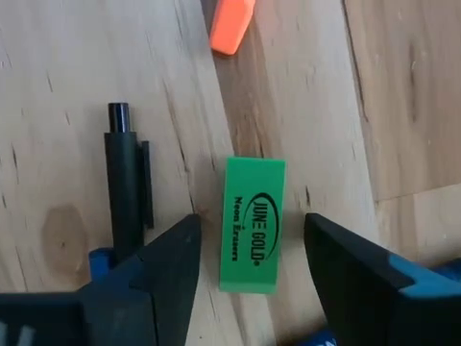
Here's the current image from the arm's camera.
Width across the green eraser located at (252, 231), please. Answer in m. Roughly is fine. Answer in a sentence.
Measured across, the green eraser located at (252, 231) comes to 0.02 meters.
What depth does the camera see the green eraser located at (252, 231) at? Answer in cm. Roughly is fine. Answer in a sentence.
The green eraser located at (252, 231) appears at a camera distance of 9 centimeters.
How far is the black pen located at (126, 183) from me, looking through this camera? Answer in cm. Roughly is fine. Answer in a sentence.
From the lens, the black pen located at (126, 183) is about 9 centimeters away.
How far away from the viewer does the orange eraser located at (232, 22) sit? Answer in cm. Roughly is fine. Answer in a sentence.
The orange eraser located at (232, 22) sits 8 centimeters from the camera.
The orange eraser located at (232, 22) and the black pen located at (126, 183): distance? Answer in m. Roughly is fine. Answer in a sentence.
The distance from the orange eraser located at (232, 22) to the black pen located at (126, 183) is 0.05 meters.
